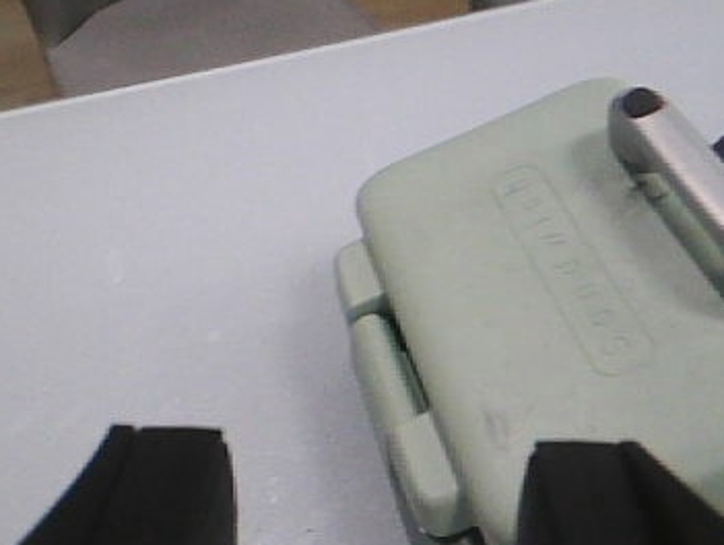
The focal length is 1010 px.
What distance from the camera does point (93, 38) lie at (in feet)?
5.15

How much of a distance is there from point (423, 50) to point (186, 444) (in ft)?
2.50

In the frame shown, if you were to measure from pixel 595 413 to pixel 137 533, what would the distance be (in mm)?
331

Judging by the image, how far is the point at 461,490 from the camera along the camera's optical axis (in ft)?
1.34

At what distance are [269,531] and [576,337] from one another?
0.614 ft

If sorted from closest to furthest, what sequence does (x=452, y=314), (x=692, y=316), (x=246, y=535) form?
(x=692, y=316)
(x=452, y=314)
(x=246, y=535)

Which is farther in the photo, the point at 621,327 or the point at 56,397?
the point at 56,397

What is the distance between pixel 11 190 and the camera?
2.482 ft

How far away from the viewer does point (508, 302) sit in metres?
0.46

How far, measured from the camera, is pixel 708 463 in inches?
14.84

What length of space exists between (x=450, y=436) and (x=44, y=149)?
49.6cm

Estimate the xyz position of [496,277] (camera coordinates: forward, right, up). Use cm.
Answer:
(46.9, 6.2, -0.2)

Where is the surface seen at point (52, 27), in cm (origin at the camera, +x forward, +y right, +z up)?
(157.0, -47.6, 37.7)

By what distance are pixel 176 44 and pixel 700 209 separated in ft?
4.06

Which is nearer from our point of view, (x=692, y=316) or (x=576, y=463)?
(x=576, y=463)

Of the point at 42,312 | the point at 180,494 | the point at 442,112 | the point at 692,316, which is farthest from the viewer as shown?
the point at 442,112

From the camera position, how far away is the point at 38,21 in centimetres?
156.9

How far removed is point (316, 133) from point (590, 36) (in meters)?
0.25

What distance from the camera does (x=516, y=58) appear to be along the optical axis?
32.17 inches

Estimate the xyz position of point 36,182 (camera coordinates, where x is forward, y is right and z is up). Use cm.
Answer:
(76.2, -24.4, 6.7)

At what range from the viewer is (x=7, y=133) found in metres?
0.82

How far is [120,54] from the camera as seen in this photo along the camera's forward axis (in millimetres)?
1524

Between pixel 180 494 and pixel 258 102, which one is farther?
pixel 258 102
